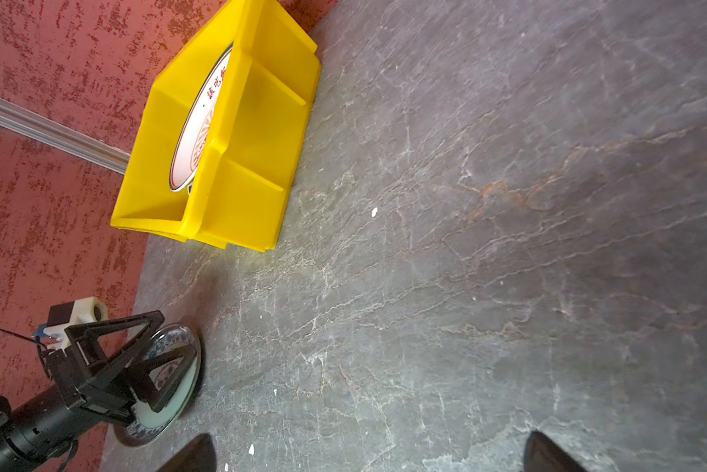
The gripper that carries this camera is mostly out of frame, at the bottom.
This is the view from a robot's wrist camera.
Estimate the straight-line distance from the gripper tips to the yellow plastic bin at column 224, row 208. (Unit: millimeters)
266

